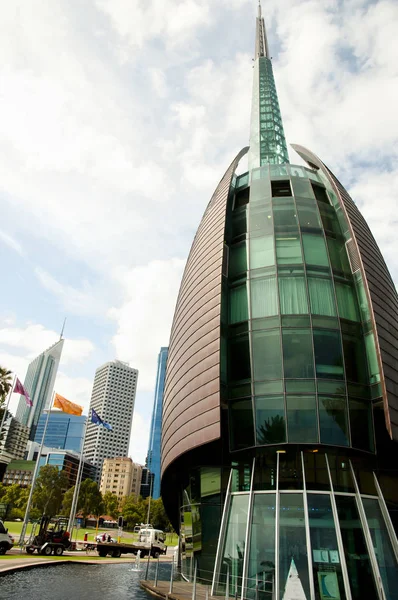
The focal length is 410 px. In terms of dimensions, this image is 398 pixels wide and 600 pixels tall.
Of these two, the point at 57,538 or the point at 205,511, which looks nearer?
the point at 205,511

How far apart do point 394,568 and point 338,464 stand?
12.6 ft

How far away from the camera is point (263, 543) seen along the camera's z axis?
15625 mm

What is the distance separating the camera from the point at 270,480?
17047mm

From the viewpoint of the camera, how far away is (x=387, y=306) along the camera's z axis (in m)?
20.2

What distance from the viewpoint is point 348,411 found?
57.9ft

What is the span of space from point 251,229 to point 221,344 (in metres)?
7.19

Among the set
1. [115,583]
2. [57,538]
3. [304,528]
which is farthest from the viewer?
[57,538]

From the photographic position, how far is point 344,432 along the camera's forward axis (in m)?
17.2

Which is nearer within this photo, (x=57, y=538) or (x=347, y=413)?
(x=347, y=413)

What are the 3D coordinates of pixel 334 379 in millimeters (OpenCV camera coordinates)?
(5941, 3486, 18141)

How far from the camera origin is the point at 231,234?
2408 centimetres

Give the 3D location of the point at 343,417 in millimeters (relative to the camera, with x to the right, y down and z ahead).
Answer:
(6117, 4974, 17516)

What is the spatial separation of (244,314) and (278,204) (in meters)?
7.32

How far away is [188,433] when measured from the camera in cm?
1898

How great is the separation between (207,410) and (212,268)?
25.1 feet

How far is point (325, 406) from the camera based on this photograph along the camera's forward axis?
57.5 ft

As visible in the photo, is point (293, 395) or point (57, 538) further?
point (57, 538)

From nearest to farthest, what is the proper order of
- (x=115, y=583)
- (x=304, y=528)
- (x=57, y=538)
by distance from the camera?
(x=304, y=528) → (x=115, y=583) → (x=57, y=538)

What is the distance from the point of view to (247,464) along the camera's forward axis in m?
18.0

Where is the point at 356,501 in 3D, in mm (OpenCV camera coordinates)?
(6180, 7906, 16234)

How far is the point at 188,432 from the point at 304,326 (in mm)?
7244

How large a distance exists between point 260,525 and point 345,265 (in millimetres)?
12955
